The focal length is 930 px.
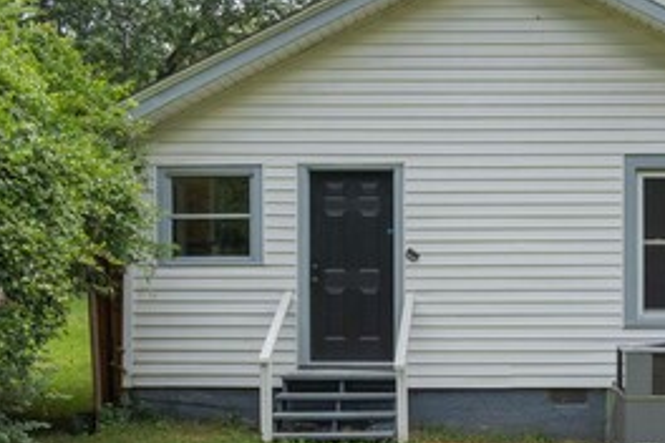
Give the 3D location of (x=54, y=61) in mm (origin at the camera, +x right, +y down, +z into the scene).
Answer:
(-2635, -1580, 9649)

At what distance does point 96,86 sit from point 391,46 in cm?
272

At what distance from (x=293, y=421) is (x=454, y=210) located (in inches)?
93.6

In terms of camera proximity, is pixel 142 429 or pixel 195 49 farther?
pixel 195 49

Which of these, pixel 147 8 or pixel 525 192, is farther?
pixel 147 8

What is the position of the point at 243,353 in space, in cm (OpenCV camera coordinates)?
(-79, 122, 928)

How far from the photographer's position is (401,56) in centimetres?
883

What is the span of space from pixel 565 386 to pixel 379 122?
305 cm

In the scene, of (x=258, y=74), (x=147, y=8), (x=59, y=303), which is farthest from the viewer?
(x=147, y=8)

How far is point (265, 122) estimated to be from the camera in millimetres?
9135

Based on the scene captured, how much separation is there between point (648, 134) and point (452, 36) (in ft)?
6.86

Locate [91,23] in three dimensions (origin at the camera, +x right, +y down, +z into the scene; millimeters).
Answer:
(-5875, -5004, 24606)

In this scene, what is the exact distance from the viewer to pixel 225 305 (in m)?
9.31

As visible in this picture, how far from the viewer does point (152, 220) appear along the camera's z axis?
28.3ft

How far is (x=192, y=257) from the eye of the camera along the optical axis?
940cm

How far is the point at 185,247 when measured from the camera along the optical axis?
9.44 metres

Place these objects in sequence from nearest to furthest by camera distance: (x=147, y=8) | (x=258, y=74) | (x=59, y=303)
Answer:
(x=59, y=303), (x=258, y=74), (x=147, y=8)

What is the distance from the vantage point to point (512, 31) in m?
8.62

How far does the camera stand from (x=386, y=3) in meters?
8.67

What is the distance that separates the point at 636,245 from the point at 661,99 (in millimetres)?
1407

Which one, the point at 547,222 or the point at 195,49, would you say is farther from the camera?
the point at 195,49

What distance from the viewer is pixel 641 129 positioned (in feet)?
27.7

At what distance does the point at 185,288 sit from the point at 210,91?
188 cm
